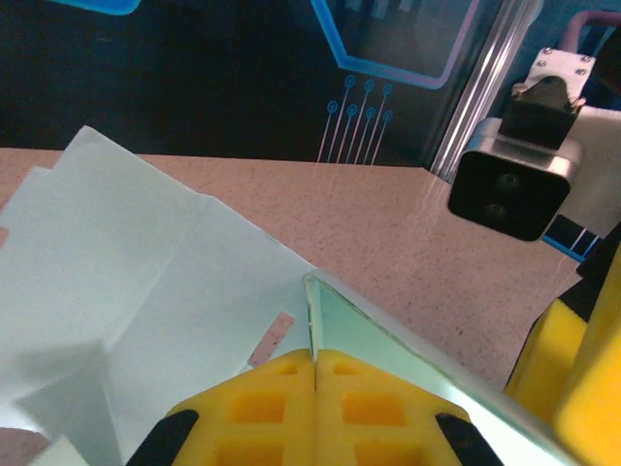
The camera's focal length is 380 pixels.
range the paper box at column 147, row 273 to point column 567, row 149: 0.153 m.
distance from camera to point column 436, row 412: 0.063 m.
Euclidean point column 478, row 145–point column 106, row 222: 0.137 m.
